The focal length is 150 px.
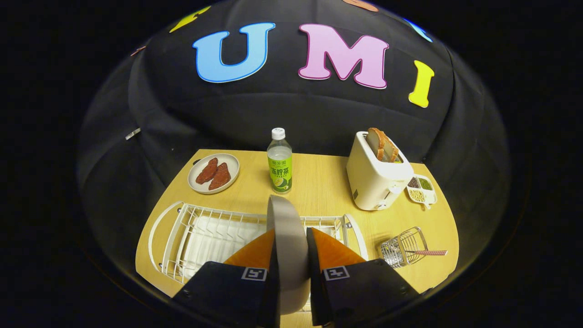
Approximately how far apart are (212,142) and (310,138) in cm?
44.0

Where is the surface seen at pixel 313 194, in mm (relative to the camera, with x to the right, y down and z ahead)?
(52, 82, 434)

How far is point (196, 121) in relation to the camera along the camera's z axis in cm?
50.6

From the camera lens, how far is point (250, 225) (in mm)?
337

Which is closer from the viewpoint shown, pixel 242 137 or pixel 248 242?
pixel 248 242

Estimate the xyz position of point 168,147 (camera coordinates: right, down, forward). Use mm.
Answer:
(-683, -140, 576)

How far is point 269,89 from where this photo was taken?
439 mm

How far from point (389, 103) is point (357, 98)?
0.517 ft

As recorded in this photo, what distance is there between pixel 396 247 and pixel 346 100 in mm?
549

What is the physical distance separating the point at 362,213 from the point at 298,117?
0.433 m

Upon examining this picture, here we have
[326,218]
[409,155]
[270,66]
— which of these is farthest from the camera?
[409,155]

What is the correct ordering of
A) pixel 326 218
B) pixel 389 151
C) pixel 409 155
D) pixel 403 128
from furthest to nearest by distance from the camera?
pixel 409 155
pixel 403 128
pixel 389 151
pixel 326 218

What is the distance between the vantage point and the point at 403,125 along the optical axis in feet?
1.788

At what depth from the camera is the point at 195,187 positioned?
1.340ft

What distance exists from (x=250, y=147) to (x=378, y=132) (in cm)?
50.4

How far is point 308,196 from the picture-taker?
429mm

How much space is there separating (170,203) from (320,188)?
0.520 meters

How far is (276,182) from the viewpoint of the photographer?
391mm

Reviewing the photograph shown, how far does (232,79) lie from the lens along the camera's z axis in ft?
1.291

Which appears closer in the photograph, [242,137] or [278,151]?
[278,151]

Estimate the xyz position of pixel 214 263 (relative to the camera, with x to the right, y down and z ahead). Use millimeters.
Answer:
(-51, 67, 65)

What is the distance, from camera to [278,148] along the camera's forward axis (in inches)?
12.92

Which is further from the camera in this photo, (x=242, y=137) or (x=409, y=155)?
(x=409, y=155)
